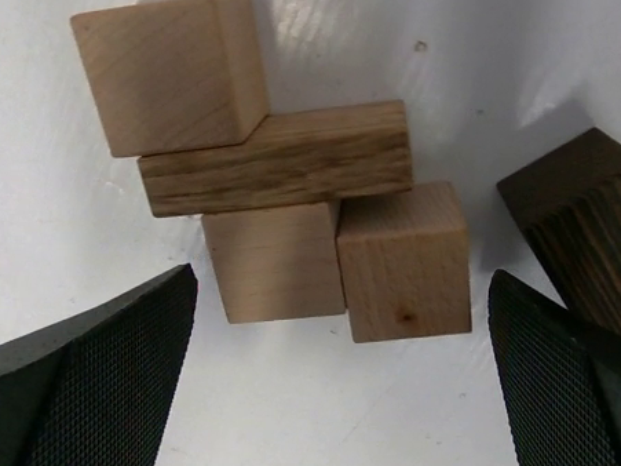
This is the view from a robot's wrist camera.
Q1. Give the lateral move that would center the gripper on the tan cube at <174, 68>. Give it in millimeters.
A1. 32 millimeters left

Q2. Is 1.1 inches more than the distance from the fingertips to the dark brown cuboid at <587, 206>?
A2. No

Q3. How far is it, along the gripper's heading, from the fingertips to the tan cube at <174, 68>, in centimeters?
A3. 1.0 centimeters

